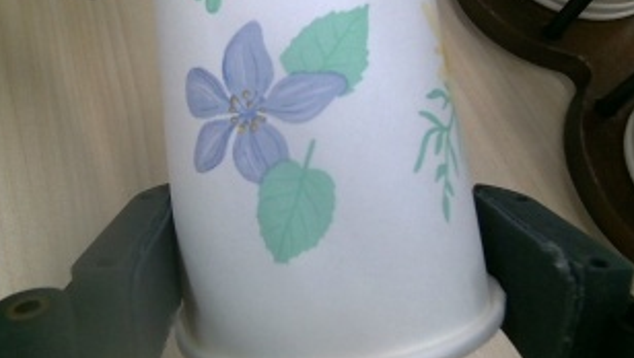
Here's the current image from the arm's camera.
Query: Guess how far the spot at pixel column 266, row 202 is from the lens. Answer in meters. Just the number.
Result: 0.057
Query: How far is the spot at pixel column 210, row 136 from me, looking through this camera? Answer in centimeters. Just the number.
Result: 6.0
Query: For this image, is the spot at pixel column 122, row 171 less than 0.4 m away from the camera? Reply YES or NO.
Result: YES
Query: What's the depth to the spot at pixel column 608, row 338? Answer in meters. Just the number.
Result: 0.064
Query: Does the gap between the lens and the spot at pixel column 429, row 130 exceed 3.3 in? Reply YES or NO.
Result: NO
